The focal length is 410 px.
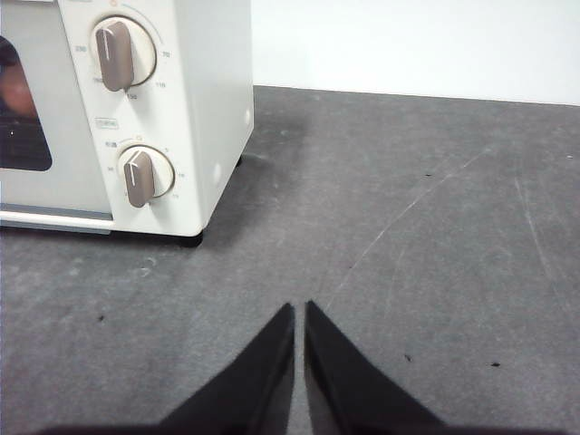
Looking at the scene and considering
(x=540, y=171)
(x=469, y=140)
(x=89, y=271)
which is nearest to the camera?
(x=89, y=271)

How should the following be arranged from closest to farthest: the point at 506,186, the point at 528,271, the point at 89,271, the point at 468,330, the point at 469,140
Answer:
the point at 468,330 → the point at 89,271 → the point at 528,271 → the point at 506,186 → the point at 469,140

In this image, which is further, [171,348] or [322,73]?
[322,73]

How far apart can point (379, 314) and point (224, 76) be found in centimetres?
20.8

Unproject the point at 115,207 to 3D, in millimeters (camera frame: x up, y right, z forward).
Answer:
(6, -126, 285)

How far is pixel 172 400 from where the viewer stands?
21.9 centimetres

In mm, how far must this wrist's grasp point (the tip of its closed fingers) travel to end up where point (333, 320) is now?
154

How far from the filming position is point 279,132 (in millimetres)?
530

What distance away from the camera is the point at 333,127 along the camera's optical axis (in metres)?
0.553

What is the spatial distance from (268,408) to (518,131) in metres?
0.600

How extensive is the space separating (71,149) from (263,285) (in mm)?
156

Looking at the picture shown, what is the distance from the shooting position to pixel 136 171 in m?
0.246

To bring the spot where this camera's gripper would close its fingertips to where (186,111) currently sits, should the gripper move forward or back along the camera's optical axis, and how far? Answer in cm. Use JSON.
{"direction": "forward", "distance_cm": 11.7}

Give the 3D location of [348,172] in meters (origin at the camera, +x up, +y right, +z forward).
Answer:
(0.048, 0.056, 0.446)

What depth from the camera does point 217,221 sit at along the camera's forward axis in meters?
0.357

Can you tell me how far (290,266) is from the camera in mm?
312

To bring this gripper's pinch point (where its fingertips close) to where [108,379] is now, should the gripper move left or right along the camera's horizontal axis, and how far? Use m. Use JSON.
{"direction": "left", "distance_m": 0.106}

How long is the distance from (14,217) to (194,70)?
0.585ft

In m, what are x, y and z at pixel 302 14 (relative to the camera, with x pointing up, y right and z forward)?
(0.306, 0.008, 0.624)

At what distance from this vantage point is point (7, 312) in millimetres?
264

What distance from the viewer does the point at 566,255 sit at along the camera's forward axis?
1.116 feet

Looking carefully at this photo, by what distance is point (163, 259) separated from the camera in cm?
31.2

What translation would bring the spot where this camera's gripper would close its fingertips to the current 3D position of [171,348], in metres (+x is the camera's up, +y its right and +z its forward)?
(-0.050, -0.076, 0.123)

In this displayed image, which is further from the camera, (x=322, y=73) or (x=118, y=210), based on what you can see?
(x=322, y=73)

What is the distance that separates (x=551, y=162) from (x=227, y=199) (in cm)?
38.5

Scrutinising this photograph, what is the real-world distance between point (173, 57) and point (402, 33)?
0.499 m

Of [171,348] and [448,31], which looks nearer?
[171,348]
